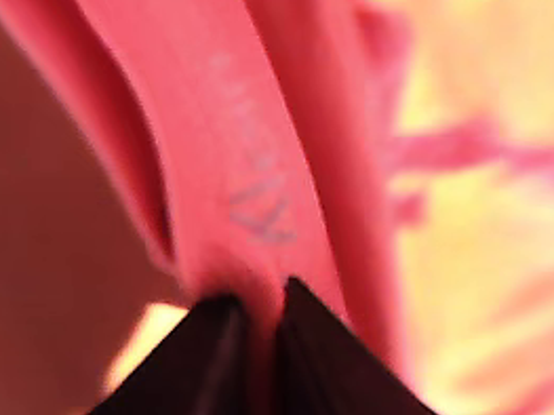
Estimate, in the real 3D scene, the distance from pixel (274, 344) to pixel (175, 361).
about 18 mm
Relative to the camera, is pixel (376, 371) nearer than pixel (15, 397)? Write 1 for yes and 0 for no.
1
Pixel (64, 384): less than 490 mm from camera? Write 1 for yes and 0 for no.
1
